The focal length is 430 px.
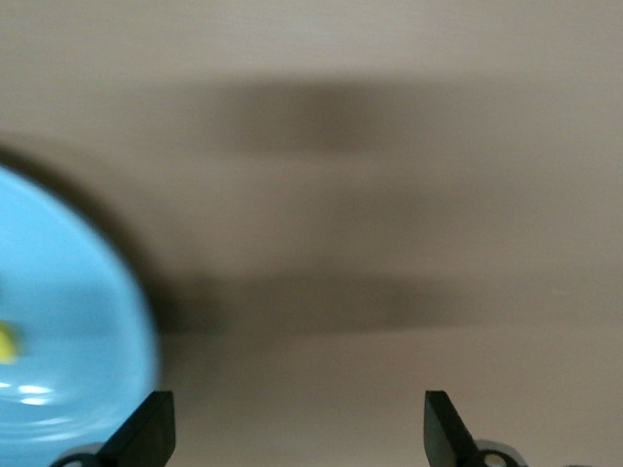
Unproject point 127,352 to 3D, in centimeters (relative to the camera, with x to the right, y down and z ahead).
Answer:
(-9.8, 6.3, 22.7)

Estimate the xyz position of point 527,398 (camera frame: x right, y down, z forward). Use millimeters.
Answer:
(130, 100, 247)

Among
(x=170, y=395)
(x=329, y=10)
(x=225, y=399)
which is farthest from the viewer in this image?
(x=225, y=399)

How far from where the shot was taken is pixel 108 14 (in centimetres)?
17.5

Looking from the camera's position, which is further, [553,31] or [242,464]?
[242,464]

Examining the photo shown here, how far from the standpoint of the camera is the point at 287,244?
21.2 centimetres

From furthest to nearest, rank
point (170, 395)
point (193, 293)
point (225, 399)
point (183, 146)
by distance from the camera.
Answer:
1. point (225, 399)
2. point (193, 293)
3. point (183, 146)
4. point (170, 395)

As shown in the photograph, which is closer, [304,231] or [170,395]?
[170,395]

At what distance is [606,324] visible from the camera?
227 millimetres

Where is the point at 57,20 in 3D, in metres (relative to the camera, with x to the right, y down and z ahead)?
(-0.103, -0.087, 0.176)

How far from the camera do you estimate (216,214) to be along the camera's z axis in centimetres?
20.6

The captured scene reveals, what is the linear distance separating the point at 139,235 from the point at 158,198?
22 millimetres

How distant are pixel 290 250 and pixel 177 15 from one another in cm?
11.3

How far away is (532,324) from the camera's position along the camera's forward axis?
0.227 metres

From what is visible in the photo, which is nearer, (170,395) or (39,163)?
(170,395)

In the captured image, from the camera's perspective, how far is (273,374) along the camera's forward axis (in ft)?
0.795

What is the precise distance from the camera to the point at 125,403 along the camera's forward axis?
236mm

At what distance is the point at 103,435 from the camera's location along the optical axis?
0.242m

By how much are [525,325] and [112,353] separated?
225mm

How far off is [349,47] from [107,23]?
0.099m

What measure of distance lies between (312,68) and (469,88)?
0.224 ft

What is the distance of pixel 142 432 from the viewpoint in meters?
0.125
